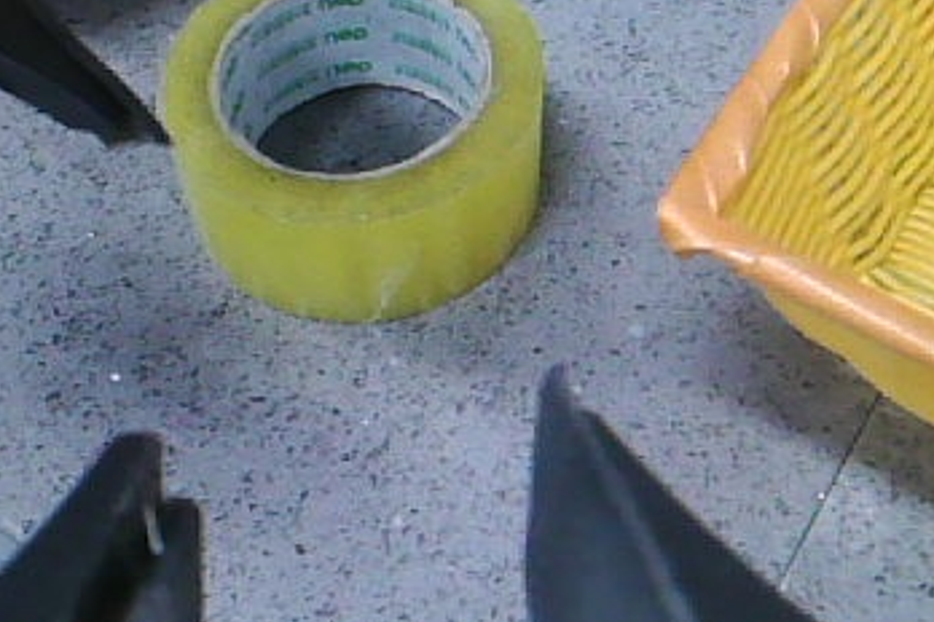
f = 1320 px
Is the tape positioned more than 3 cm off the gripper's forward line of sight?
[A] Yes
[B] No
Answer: [A]
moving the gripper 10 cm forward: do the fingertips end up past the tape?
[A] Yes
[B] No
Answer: [B]
